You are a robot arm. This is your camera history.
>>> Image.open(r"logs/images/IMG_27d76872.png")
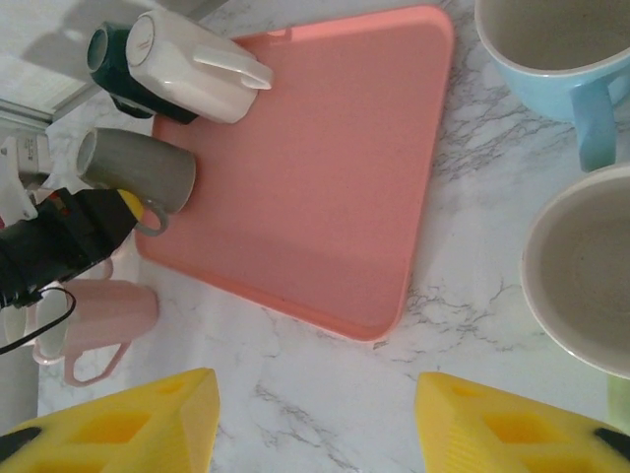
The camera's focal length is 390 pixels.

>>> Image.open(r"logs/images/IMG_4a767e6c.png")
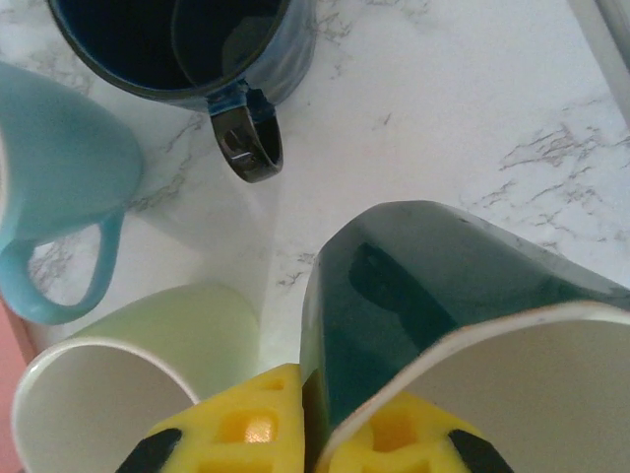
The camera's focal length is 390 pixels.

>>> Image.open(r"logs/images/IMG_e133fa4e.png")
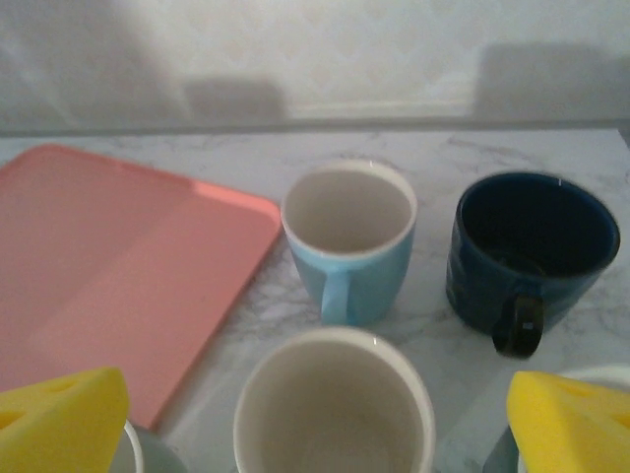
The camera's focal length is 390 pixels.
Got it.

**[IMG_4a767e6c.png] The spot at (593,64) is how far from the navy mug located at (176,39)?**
about 21.5 centimetres

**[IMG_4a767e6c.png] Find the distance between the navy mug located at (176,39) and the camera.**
about 20.6 centimetres

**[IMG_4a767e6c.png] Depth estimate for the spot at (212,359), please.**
about 15.5 centimetres

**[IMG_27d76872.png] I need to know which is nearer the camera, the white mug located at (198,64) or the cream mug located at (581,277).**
the cream mug

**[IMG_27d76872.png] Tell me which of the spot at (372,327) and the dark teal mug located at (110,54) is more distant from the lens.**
the dark teal mug located at (110,54)

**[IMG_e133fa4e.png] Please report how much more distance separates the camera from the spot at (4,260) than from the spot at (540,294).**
about 17.1 centimetres

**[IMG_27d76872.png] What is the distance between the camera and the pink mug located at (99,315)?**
about 42.2 centimetres

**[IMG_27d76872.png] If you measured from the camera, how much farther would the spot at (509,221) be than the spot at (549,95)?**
about 8.1 centimetres

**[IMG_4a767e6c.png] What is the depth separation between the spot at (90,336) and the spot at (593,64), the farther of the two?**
about 5.6 centimetres

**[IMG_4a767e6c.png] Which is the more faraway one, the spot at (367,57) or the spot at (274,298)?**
the spot at (274,298)

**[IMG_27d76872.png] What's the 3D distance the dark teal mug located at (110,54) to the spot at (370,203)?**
about 29.4 centimetres

